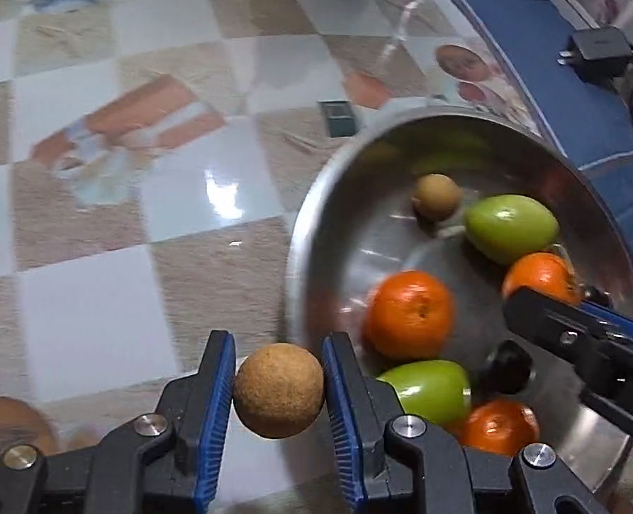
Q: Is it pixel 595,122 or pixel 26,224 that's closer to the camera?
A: pixel 26,224
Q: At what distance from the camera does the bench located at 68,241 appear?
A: 7.1 inches
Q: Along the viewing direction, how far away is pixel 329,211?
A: 7.6 inches
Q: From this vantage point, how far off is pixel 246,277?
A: 7.9 inches
